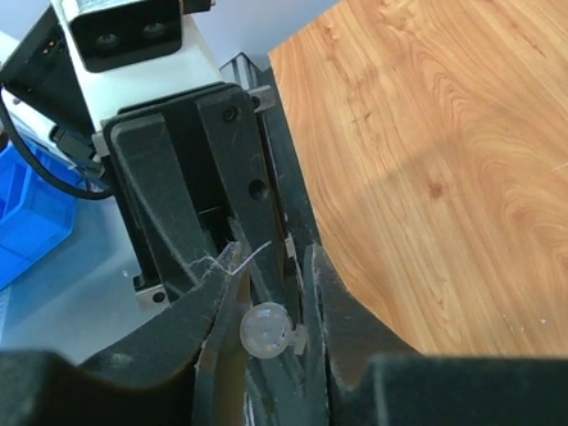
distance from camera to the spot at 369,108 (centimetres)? Approx. 56.4 centimetres.
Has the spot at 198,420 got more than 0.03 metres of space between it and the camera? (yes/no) Yes.
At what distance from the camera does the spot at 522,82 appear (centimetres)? Approx. 46.4 centimetres.
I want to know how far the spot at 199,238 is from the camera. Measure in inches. Approx. 8.6 inches.
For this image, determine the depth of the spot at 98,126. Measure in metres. Approx. 0.236 metres.
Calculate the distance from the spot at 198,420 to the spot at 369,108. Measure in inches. Approx. 20.6 inches.
